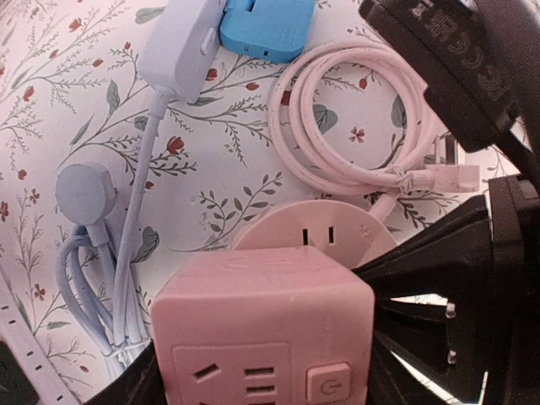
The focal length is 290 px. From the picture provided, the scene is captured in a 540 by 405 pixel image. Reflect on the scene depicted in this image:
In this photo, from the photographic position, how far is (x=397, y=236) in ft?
0.547

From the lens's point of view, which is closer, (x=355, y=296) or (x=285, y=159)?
(x=355, y=296)

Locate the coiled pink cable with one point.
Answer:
(354, 126)

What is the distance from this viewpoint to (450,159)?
0.151 meters

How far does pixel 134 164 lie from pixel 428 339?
18.9cm

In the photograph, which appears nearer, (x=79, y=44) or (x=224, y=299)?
(x=224, y=299)

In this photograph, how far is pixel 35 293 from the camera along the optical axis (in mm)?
169

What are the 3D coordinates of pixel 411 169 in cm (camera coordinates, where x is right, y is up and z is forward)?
(8.9, 1.8, 16.3)

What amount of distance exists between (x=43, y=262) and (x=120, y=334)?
95 millimetres

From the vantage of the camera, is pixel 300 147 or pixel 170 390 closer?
pixel 170 390

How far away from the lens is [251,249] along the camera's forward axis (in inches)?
5.07

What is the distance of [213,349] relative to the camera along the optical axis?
0.065m

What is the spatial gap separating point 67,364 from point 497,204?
28.3 cm

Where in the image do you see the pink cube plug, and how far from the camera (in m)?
(261, 329), 0.066 m

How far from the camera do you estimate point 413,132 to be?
0.166 metres

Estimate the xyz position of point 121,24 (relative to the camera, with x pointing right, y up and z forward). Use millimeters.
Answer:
(-119, 143, 184)

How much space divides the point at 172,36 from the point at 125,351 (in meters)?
0.184

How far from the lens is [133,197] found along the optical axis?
5.88 inches

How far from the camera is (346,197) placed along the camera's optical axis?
0.549 ft
